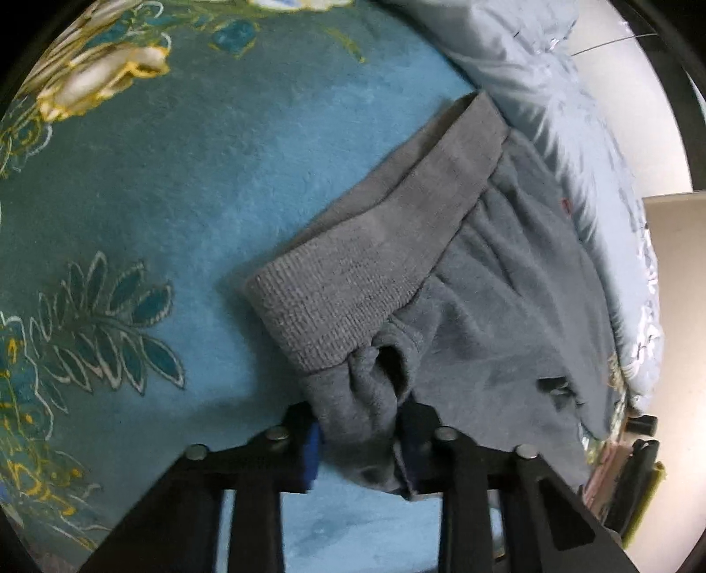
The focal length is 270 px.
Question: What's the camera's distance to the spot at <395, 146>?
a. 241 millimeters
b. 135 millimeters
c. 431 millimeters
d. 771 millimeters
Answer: b.

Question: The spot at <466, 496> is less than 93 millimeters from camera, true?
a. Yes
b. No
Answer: a.

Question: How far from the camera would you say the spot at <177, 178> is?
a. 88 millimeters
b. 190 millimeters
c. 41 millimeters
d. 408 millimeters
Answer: a.

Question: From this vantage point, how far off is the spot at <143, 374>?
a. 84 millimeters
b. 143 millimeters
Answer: a.

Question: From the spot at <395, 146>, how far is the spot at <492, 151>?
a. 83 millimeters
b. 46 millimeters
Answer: a.

